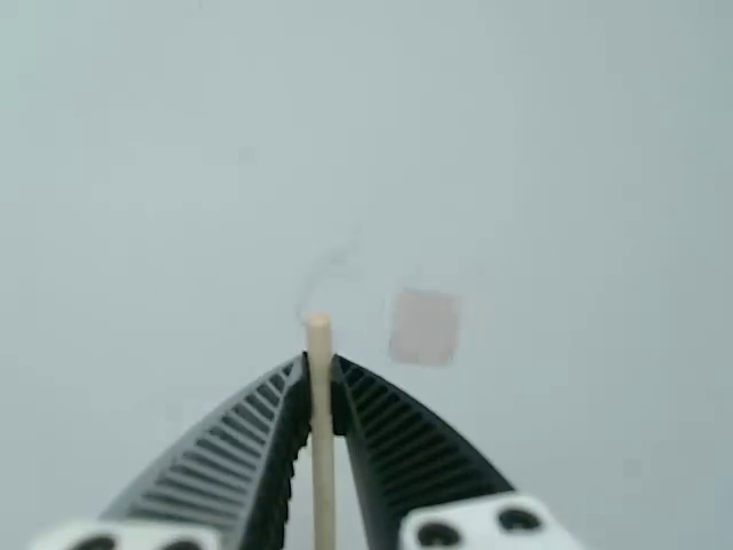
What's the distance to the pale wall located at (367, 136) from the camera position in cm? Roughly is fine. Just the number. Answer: 35
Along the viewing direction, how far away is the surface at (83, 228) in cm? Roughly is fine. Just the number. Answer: 32
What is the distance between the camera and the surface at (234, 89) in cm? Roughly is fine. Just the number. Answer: 33
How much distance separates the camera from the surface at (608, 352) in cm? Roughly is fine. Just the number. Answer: 42
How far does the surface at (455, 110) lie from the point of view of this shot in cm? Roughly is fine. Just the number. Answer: 37
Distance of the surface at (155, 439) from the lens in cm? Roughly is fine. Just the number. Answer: 34
